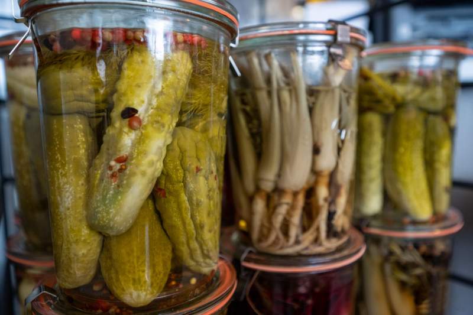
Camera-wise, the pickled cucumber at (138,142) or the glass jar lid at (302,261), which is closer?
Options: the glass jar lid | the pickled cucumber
the pickled cucumber

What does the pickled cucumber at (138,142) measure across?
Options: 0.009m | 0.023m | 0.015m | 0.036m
0.036m

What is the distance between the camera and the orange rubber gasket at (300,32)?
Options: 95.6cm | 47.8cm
47.8cm

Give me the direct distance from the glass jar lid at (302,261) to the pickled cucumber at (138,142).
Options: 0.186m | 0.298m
0.186m

